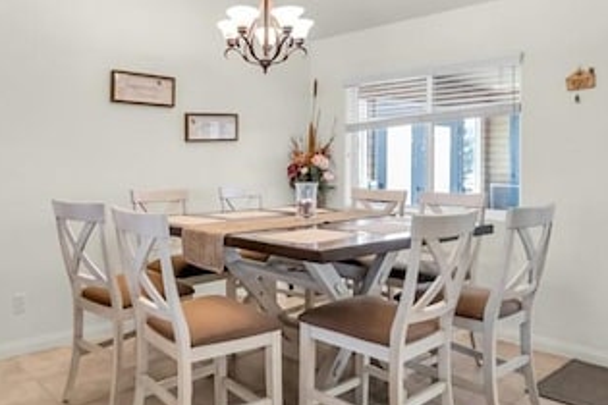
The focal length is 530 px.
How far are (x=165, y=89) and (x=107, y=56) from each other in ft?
1.65

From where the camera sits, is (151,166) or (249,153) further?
(249,153)

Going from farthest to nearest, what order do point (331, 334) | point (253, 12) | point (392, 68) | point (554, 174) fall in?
point (392, 68), point (554, 174), point (253, 12), point (331, 334)

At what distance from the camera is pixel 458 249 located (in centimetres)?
206

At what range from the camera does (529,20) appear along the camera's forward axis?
369 cm

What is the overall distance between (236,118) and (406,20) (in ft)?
5.05

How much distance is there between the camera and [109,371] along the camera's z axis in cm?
293

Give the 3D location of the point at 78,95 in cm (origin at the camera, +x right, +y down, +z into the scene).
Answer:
(-153, -72, 335)

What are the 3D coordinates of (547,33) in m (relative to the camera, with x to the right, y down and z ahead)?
(1.50, -1.08, 3.63)

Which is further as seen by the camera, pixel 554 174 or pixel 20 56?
pixel 554 174

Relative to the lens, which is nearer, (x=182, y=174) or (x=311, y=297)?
(x=311, y=297)

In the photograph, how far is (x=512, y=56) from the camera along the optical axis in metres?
3.78

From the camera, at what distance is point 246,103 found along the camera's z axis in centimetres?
448

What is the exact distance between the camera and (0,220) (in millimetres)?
3031

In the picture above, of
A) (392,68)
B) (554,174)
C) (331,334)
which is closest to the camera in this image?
(331,334)

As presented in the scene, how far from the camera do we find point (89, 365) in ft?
9.91

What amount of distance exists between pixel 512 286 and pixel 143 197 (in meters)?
2.14

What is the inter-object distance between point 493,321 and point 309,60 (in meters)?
3.26

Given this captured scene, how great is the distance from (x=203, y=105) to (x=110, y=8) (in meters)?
1.01

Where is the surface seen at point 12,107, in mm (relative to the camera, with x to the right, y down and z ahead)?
(-1810, -593, 3034)

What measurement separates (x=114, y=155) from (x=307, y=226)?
65.4 inches

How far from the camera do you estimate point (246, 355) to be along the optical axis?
3.37m

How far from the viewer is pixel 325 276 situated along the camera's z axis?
2.43 m
